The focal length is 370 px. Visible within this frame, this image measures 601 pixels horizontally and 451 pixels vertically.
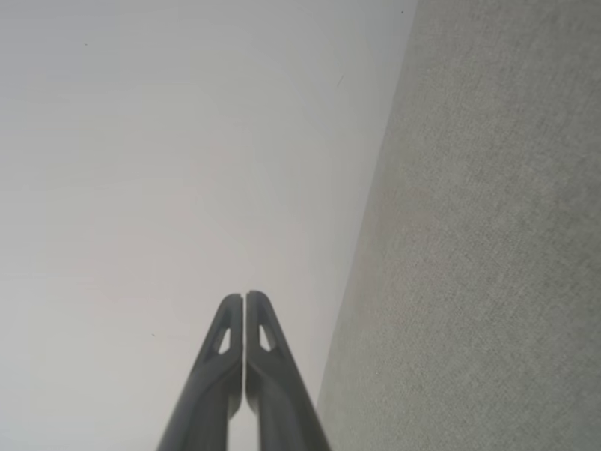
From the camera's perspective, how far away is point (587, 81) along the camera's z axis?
162mm

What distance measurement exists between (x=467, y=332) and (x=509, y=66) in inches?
5.68

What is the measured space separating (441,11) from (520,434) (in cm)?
26.8

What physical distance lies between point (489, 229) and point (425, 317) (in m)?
0.085

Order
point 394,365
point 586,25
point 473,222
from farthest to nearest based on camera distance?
point 394,365 → point 473,222 → point 586,25

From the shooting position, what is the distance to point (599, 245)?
0.155 metres

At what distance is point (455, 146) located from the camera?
25.0cm

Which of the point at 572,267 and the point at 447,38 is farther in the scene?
the point at 447,38

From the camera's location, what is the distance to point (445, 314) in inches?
9.79

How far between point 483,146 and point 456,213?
0.138 feet

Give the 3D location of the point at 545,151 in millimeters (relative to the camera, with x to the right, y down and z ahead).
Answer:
(107, -32, 180)

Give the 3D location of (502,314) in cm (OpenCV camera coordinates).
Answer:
(10.0, 4.5, 20.1)

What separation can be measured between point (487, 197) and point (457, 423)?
135 millimetres

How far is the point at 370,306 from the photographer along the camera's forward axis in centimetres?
38.4

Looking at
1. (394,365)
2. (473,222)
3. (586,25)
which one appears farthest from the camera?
(394,365)

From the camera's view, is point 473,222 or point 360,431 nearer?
point 473,222

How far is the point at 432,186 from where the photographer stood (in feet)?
0.905

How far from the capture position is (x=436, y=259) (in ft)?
0.862

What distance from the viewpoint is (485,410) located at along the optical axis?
0.690 ft

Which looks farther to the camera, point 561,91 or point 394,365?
point 394,365

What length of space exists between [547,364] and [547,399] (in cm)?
1.5

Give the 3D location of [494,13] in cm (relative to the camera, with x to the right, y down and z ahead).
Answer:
(10.5, -11.6, 22.1)

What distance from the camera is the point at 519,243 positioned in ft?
0.632
